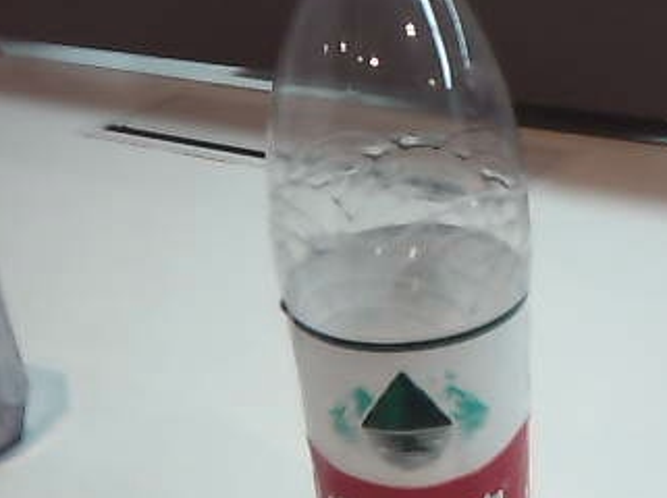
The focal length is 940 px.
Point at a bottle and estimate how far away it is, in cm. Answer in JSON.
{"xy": [393, 160], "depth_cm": 20.0}
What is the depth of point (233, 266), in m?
0.559
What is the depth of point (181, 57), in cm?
89.4
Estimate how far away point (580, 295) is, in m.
0.507
